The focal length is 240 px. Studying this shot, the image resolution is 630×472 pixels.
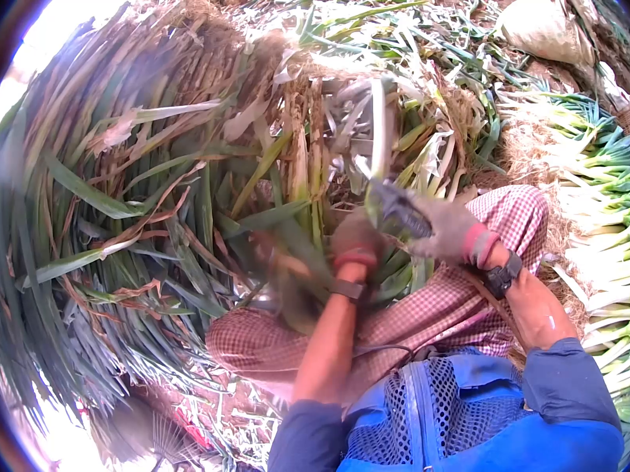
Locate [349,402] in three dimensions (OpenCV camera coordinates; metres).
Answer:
(0.054, 0.290, 0.344)

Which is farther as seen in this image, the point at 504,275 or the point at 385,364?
the point at 385,364

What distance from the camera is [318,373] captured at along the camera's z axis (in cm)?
29.7

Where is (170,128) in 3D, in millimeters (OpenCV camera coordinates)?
(-302, -220, 395)

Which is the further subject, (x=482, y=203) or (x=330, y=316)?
(x=482, y=203)

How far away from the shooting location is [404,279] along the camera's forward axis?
1.555 ft

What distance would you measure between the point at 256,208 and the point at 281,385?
1.292 ft

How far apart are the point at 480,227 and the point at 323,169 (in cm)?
37.3

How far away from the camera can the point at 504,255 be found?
0.801 feet

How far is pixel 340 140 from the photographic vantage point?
1.752 feet

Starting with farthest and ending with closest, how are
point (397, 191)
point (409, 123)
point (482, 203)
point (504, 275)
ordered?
point (409, 123), point (482, 203), point (397, 191), point (504, 275)

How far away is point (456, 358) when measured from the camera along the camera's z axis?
231mm

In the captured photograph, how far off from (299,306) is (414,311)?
21.8 cm

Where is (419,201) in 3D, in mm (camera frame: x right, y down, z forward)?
(154, -52, 332)

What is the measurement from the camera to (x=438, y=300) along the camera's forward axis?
13.14 inches

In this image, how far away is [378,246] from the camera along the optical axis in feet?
1.252

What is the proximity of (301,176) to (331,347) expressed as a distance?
351 mm

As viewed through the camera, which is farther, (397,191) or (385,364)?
(397,191)

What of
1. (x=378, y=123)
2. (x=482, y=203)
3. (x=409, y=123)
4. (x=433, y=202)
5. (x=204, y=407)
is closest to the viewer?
(x=433, y=202)

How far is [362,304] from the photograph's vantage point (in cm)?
37.7

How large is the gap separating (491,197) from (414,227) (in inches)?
9.20

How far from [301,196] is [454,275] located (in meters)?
0.344

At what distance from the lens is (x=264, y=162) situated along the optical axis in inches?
20.55
